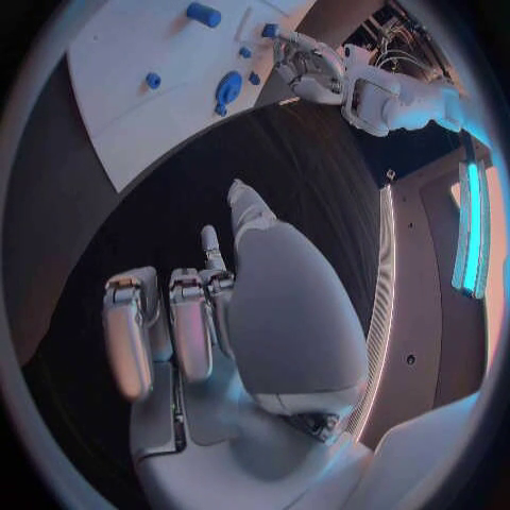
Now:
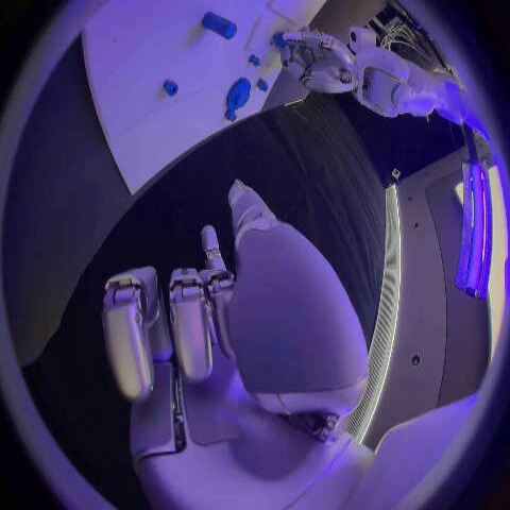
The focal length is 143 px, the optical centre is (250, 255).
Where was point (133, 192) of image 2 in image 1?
[119, 191]
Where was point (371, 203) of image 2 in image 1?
[365, 202]
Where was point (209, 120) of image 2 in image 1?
[199, 115]
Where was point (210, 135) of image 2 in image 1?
[200, 131]
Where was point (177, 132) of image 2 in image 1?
[165, 127]
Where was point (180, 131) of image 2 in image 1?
[167, 126]
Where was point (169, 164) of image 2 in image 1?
[157, 160]
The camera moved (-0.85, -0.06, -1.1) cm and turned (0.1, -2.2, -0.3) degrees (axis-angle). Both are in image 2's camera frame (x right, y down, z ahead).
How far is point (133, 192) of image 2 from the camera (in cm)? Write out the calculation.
Match in image 1: (119, 191)
Lens distortion: too large to triangulate
Estimated depth: about 18.9 cm
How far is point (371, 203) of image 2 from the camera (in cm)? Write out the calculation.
Match in image 1: (365, 202)
Lens distortion: too large to triangulate
Estimated depth: about 140.0 cm
